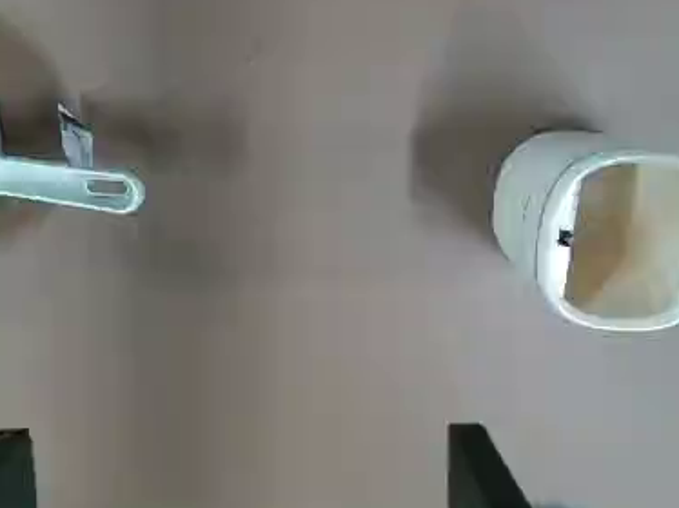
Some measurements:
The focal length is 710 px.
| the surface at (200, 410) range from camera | 0.66 m |
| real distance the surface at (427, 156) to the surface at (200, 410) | 0.31 m |
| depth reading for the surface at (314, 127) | 0.59 m |
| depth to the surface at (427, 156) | 0.61 m |
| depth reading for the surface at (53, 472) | 0.67 m |
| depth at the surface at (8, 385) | 0.64 m |
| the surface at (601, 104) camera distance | 0.61 m |
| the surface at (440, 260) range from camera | 0.64 m |
